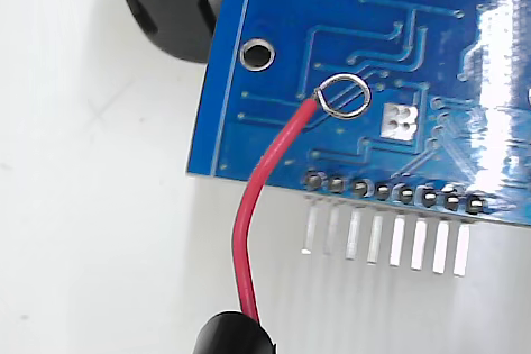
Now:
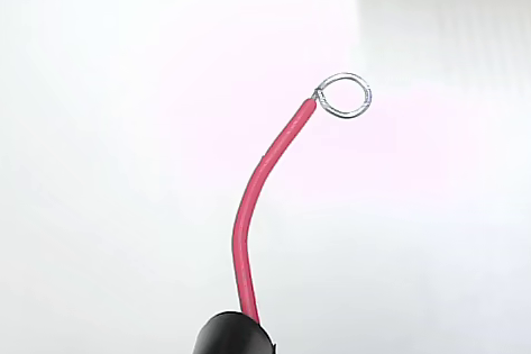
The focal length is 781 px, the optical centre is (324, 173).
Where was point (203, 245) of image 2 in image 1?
out of view
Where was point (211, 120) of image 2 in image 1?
[29, 338]
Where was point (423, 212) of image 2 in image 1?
out of view
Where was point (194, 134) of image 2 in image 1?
[15, 348]
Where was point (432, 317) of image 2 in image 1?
out of view
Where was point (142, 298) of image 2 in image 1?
out of view
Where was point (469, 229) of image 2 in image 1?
out of view
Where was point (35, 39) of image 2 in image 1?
out of view
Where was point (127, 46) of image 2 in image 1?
out of view
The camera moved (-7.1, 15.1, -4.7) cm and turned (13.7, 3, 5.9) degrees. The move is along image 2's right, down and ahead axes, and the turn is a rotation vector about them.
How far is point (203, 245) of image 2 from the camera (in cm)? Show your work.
Match in image 1: out of view, so can't triangulate
Estimated depth ≈ 25.9 cm
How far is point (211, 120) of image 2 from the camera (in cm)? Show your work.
Match in image 1: (29, 338)
Lens distortion: too large to triangulate
Estimated depth ≈ 28.0 cm
